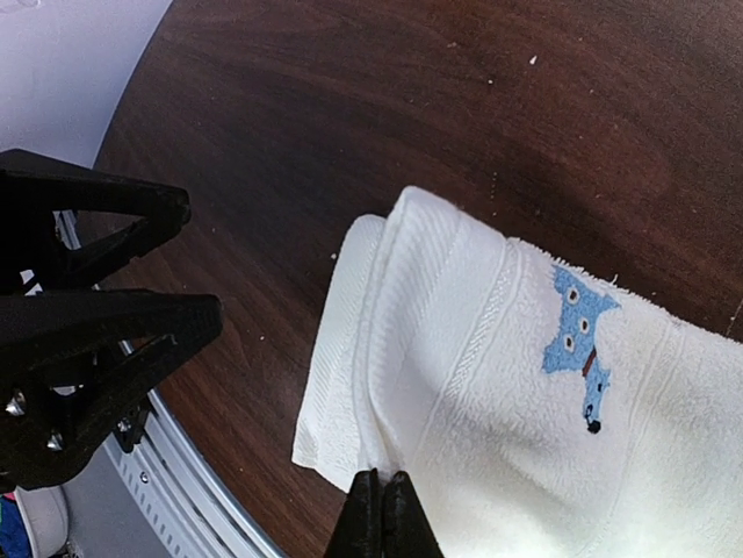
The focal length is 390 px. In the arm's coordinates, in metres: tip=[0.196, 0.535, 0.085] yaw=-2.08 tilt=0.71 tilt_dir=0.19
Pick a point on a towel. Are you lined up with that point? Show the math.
Towel: at (561, 419)
Going straight down, the gripper lands at: (446, 438)
Gap right in the image ≈ 0.041 m
Gap up in the image ≈ 0.009 m
Image right, in the arm's axes = (cos(yaw), sin(yaw)) = (cos(-2.08), sin(-2.08)) = (-0.487, -0.873)
Image up, in the arm's axes = (-sin(yaw), cos(yaw)) = (0.873, -0.487)
Move = gap right × image right + gap up × image up = 0.041 × (-0.487, -0.873) + 0.009 × (0.873, -0.487) = (-0.012, -0.040) m
New position = tip + move = (0.196, 0.535) + (-0.012, -0.040) = (0.184, 0.495) m
Length of the move = √((-0.012)² + (-0.040)²) = 0.042 m
Lined up (within 0.02 m)? 0.042 ≥ 0.02, so no
